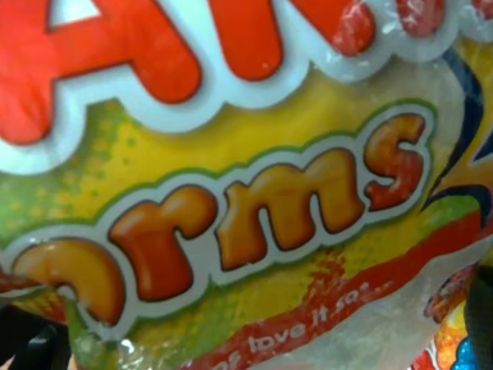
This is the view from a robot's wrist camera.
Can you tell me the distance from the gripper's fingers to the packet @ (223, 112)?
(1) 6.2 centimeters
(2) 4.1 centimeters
1

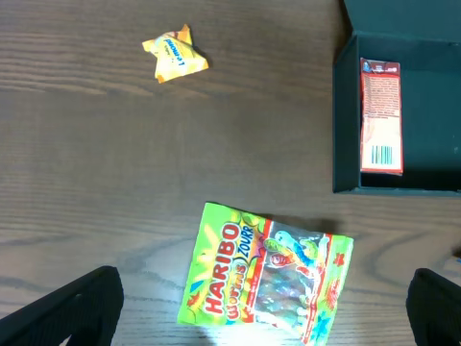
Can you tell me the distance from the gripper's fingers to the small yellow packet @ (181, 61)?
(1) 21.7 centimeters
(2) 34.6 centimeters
2

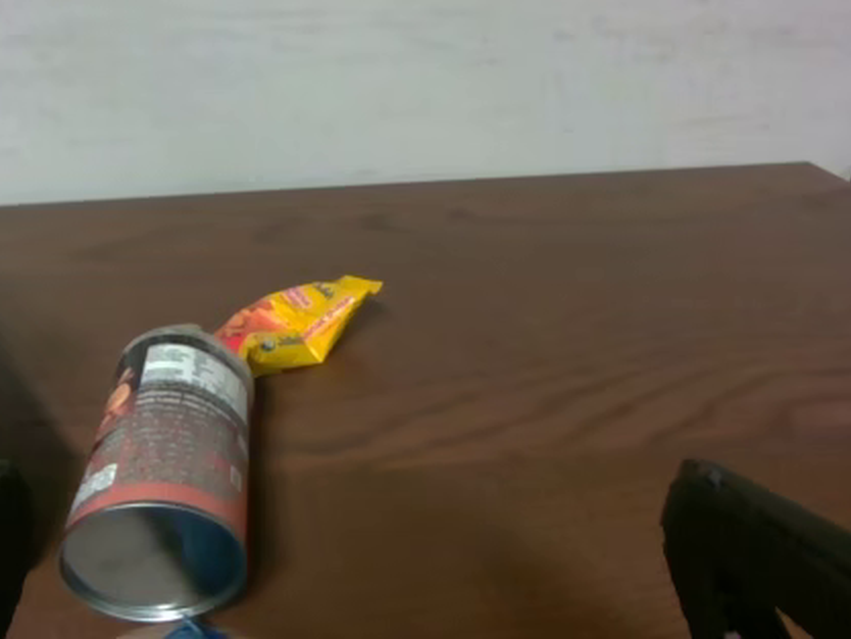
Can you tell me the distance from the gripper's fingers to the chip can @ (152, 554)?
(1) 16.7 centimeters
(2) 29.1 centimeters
1

